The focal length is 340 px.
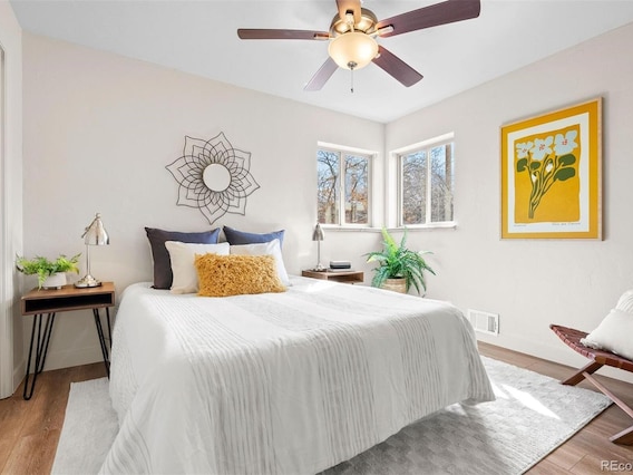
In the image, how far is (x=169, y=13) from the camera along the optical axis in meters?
2.28

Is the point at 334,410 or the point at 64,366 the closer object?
the point at 334,410

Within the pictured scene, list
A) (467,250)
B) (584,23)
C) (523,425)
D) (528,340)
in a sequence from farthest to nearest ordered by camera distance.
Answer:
(467,250), (528,340), (584,23), (523,425)

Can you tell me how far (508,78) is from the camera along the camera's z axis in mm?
3095

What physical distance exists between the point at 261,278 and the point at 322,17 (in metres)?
1.85

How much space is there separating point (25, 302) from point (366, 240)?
334 centimetres

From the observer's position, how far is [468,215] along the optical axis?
347 cm

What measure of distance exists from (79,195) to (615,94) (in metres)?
4.12

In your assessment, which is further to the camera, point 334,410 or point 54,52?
point 54,52

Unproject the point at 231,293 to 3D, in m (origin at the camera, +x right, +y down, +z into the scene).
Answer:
(-0.57, 0.38, 2.26)

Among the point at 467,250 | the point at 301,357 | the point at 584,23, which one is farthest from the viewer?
the point at 467,250

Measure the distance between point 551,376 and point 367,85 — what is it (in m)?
2.92

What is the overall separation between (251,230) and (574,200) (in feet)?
9.26

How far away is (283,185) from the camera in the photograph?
12.1 ft

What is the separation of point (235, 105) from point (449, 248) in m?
2.68

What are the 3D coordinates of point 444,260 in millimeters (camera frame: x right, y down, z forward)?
(1402, 253, 3713)

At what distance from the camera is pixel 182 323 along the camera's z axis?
1499 millimetres

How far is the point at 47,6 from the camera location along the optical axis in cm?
223

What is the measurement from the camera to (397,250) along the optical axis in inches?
158

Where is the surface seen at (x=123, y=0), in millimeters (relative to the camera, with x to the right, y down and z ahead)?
(-1235, -1510, 2154)

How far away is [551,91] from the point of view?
281 cm

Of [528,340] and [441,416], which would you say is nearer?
[441,416]

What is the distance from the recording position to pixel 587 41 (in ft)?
8.47
